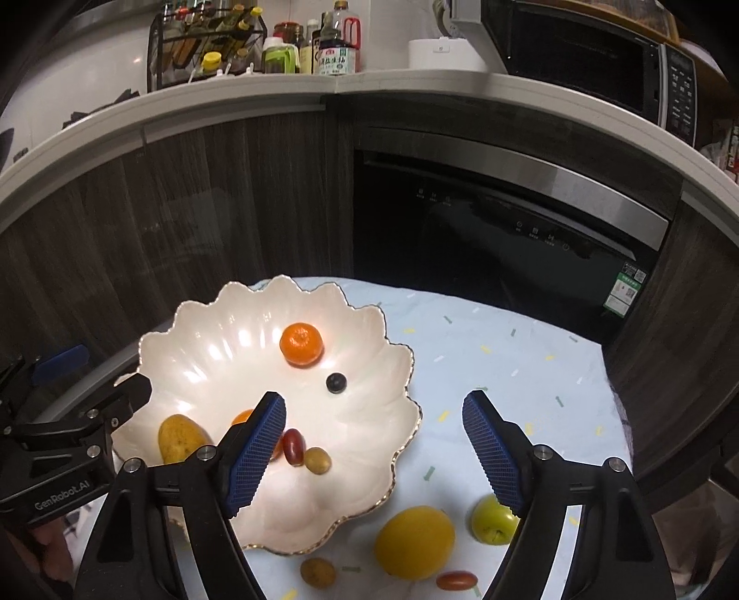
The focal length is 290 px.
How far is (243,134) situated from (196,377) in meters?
0.391

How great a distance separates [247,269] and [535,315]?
1.805 feet

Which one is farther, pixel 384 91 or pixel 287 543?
pixel 384 91

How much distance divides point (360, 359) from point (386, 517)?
15.6cm

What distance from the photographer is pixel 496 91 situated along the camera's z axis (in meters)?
0.268

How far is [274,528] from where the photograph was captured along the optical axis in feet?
0.522

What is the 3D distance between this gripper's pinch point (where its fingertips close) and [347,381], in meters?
0.160

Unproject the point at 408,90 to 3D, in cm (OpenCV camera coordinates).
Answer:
(5.8, -37.6, 35.8)

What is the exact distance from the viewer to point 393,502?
7.93 inches

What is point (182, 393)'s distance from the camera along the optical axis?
0.246 metres

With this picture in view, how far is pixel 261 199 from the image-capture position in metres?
0.469

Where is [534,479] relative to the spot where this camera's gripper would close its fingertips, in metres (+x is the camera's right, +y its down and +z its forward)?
(0.045, 0.010, -0.067)

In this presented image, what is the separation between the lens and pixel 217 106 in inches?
11.99

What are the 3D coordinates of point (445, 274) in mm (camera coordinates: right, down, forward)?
(143, -85, 543)

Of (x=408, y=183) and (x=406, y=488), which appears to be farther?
(x=408, y=183)

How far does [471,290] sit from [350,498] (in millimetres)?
438

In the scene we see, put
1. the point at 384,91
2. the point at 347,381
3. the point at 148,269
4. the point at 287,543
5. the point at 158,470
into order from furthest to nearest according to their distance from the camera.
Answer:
the point at 384,91 → the point at 148,269 → the point at 347,381 → the point at 287,543 → the point at 158,470

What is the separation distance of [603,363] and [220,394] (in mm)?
476

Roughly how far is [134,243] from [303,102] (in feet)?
1.288

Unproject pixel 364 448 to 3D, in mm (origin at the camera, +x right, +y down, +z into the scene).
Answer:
(-8, 111, 224)

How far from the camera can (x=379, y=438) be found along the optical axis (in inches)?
8.64

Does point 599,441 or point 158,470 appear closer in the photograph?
point 158,470

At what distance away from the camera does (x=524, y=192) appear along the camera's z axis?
35.7cm

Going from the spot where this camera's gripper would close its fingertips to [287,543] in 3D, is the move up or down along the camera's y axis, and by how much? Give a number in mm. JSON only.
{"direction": "down", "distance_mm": 106}

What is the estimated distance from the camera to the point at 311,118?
45.0cm

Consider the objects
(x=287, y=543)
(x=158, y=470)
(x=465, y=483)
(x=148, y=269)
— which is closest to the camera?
(x=158, y=470)

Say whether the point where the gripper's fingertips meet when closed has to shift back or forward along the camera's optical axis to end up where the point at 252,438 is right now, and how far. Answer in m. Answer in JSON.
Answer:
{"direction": "back", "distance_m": 0.048}
